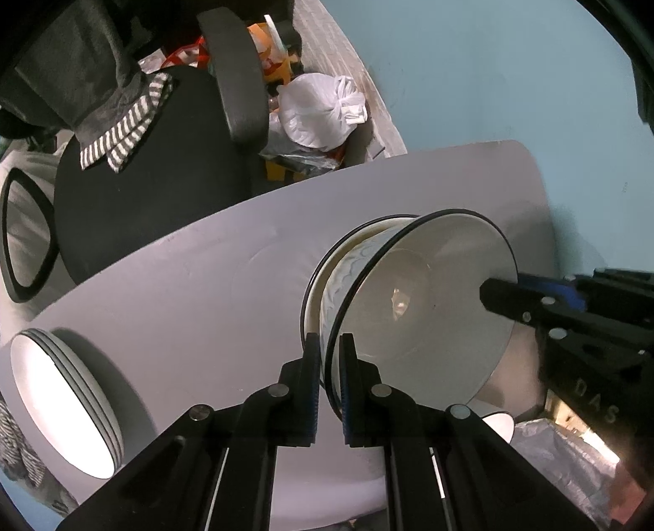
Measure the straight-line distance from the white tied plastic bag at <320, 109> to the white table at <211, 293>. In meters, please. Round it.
Approx. 0.47 meters
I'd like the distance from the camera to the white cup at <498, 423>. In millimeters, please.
Approx. 148 millimeters
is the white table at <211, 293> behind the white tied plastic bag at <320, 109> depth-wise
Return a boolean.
False
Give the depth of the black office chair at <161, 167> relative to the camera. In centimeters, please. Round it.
Approx. 35 centimeters
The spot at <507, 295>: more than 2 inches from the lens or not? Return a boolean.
True
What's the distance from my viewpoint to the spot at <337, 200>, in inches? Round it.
Approx. 7 inches
